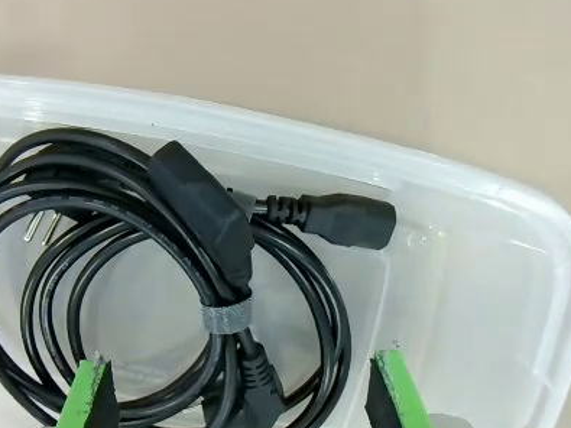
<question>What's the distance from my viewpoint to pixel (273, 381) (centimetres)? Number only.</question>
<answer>23.3</answer>
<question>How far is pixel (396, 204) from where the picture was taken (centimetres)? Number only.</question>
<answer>26.6</answer>
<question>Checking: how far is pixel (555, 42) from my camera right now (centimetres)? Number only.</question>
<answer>25.8</answer>
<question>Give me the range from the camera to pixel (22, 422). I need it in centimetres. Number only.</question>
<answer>26.9</answer>
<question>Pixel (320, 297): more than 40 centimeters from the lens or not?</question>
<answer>No.</answer>
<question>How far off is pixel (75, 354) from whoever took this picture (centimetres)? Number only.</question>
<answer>24.2</answer>
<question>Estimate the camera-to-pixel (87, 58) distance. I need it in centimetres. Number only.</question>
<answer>25.2</answer>
